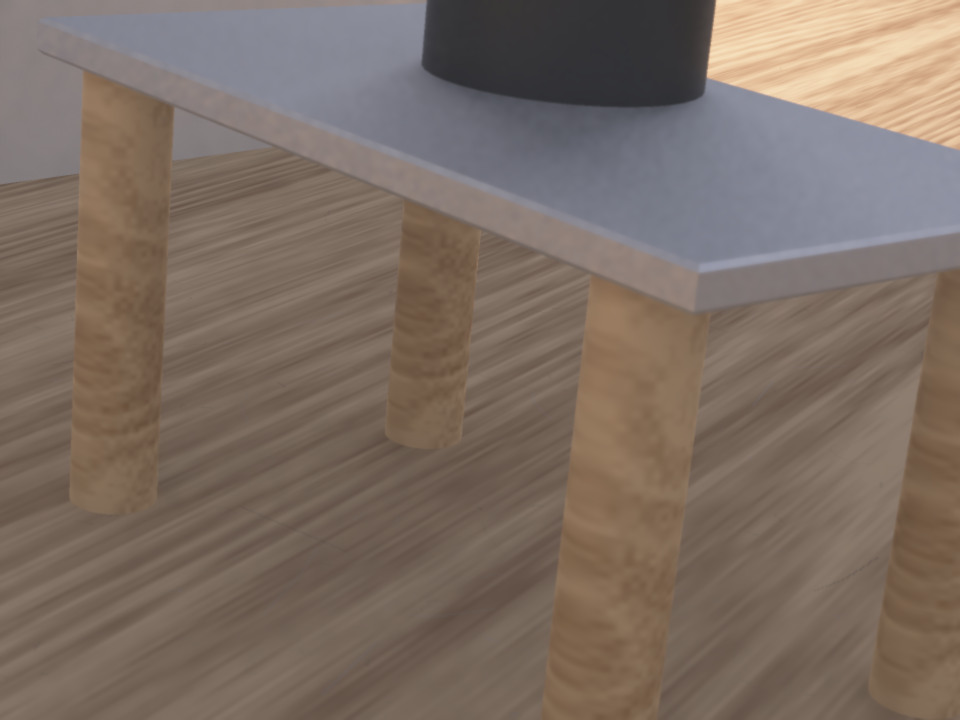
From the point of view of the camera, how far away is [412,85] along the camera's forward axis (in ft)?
1.37

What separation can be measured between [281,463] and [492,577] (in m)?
0.08

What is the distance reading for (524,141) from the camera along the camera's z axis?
37.8 cm

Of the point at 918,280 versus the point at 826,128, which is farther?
the point at 918,280

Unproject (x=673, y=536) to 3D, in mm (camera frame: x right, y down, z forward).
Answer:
(31, 29, 340)

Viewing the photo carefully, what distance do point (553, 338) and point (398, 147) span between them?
261mm

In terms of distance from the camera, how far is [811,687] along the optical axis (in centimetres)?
41.9

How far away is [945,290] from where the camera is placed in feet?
1.28

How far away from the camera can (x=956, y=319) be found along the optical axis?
38.8cm

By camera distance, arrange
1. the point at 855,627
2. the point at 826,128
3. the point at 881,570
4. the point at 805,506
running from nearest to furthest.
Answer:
the point at 826,128
the point at 855,627
the point at 881,570
the point at 805,506

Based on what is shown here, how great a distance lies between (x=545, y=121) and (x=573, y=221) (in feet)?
0.23

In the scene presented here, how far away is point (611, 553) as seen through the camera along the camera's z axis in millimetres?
337

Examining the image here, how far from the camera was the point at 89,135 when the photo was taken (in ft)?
1.46

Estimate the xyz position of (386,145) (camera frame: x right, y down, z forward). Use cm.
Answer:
(-1.6, -3.7, 36.5)

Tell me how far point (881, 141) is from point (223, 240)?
12.81 inches

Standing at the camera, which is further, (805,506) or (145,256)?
(805,506)

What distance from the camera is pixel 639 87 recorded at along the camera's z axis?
0.42 metres

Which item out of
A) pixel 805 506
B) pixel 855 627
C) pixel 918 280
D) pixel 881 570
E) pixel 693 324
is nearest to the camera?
pixel 693 324

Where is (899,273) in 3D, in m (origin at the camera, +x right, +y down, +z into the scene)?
(0.068, -0.014, 0.340)

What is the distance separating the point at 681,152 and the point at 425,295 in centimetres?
14.3

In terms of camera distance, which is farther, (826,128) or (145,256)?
(145,256)

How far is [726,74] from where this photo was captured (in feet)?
3.50
